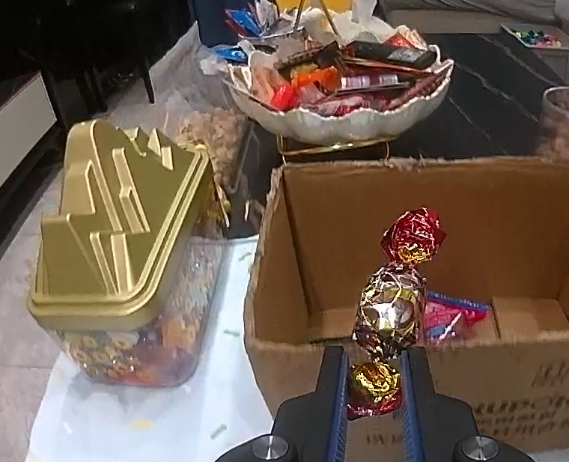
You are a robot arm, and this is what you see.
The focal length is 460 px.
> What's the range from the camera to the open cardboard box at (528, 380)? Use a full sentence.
From the viewpoint of this photo, the open cardboard box at (528, 380) is 7.6 in away.
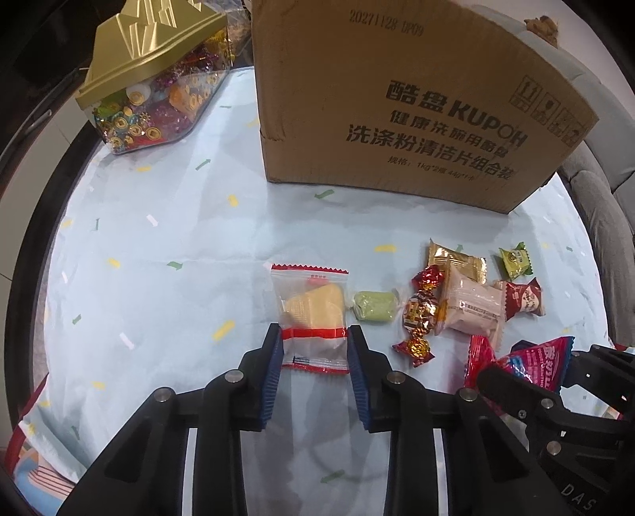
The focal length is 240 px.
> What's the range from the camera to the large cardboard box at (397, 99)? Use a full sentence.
From the viewpoint of this photo, the large cardboard box at (397, 99) is 3.9 in away.
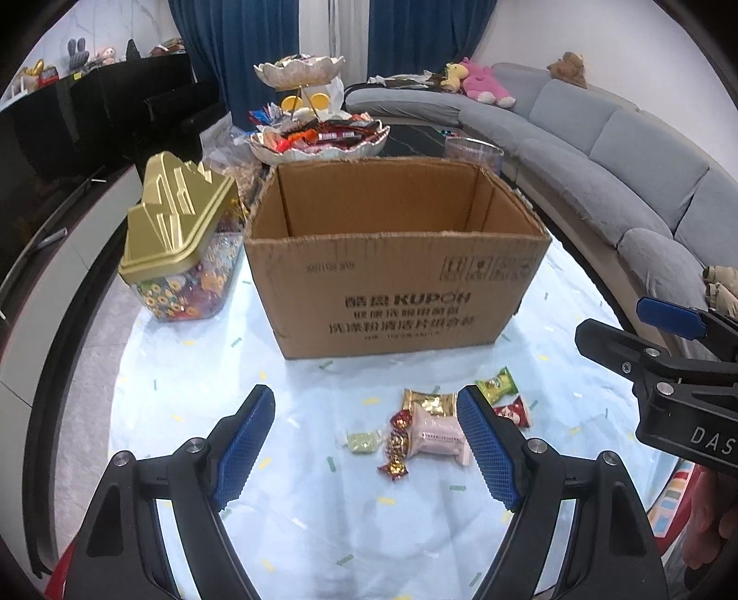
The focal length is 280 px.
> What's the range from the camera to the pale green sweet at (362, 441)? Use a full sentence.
From the viewpoint of this photo, the pale green sweet at (362, 441) is 9.1 in away.
